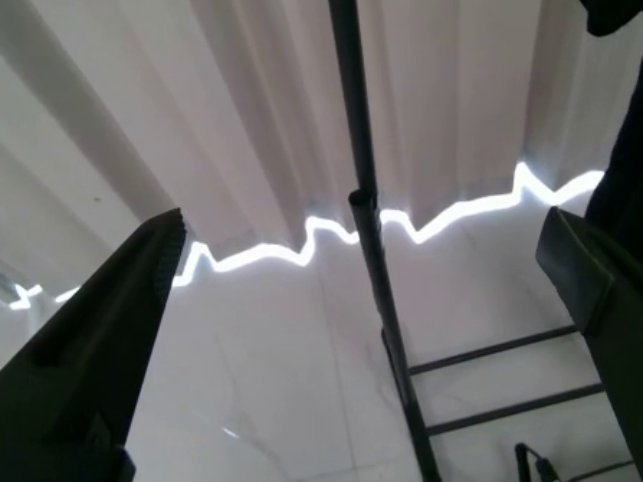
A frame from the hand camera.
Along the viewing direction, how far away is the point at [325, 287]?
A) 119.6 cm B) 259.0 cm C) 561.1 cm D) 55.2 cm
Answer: A
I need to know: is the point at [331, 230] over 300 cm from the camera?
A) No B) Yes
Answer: A
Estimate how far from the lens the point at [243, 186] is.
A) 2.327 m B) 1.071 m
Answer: B
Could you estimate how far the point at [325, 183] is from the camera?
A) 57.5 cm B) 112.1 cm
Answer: B
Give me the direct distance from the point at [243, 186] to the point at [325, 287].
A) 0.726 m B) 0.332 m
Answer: B
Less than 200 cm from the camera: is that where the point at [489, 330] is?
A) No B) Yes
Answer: B
